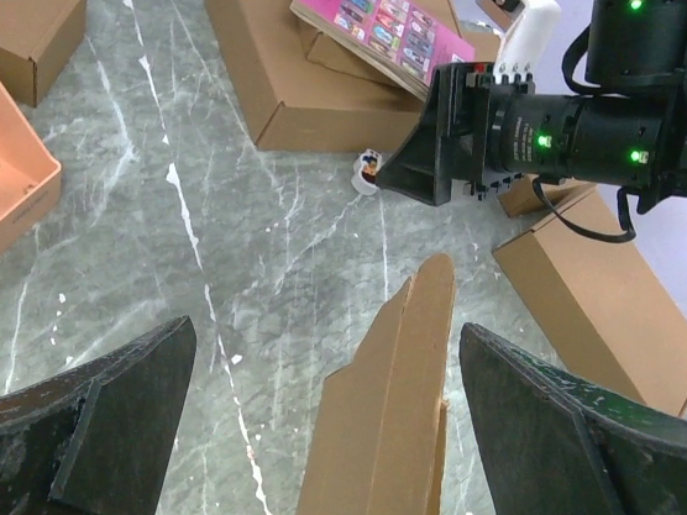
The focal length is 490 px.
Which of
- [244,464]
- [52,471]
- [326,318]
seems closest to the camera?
[52,471]

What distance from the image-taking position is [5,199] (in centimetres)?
33.0

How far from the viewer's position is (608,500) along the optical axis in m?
0.07

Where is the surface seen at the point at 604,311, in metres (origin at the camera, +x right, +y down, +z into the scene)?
(0.287, 0.060, 0.534)

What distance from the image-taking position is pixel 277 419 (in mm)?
363

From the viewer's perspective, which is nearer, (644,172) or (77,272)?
(644,172)

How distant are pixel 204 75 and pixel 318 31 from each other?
4.69 inches

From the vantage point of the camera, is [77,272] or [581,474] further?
[77,272]

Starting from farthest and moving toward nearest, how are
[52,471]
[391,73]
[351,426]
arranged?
[391,73], [351,426], [52,471]

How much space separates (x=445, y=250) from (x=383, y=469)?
1.110 ft

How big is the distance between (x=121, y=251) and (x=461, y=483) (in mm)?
344

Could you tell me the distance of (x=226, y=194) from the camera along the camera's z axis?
1.396 ft

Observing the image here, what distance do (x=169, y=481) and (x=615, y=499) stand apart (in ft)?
1.00

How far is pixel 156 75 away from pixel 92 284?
8.39 inches

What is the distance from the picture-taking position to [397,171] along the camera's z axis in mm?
416

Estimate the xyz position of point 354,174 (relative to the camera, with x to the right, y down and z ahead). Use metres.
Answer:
(0.011, -0.087, 0.515)

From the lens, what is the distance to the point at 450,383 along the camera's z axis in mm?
463

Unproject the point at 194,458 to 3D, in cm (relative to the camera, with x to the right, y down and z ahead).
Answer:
(-10.2, 13.8, 32.3)

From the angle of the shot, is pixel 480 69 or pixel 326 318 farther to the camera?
pixel 326 318

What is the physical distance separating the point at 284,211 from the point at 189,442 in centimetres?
21.6

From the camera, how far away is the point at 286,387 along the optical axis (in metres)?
0.38

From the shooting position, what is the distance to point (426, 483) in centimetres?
19.9

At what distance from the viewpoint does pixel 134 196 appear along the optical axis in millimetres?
381
